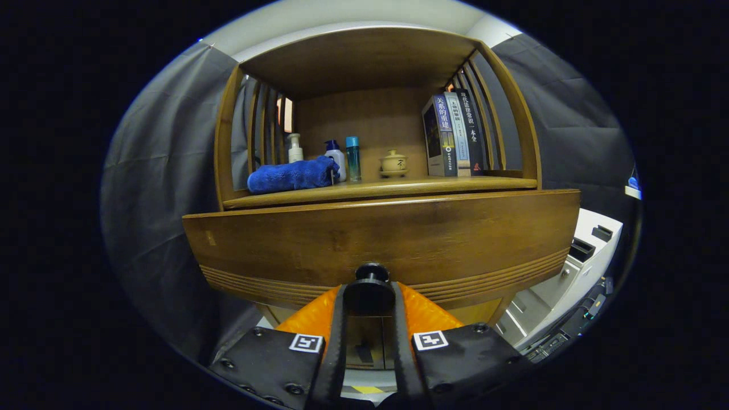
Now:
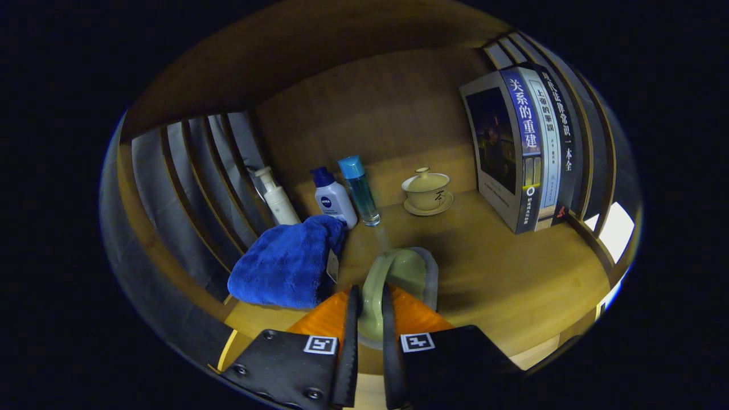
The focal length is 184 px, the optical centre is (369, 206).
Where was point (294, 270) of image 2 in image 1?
[315, 161]
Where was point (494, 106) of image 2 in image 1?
[431, 114]
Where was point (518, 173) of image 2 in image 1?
[440, 141]
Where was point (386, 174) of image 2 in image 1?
[369, 156]
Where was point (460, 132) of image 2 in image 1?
[419, 138]
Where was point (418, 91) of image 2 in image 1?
[399, 112]
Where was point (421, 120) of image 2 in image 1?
[396, 128]
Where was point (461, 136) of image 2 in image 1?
[419, 140]
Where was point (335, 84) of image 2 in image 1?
[354, 101]
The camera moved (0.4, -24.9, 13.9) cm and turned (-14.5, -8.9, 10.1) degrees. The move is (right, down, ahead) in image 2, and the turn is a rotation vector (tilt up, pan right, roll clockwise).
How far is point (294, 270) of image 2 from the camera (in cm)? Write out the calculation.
Match in image 1: (315, 161)
Lens distortion: too large to triangulate
Depth: about 18.0 cm
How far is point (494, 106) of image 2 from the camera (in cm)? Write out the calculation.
Match in image 1: (431, 114)
Lens distortion: too large to triangulate
Depth: about 14.6 cm
